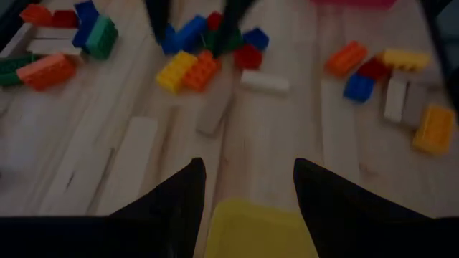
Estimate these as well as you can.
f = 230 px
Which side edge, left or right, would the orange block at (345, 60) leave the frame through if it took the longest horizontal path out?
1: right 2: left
2
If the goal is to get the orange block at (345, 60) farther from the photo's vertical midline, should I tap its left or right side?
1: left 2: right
1
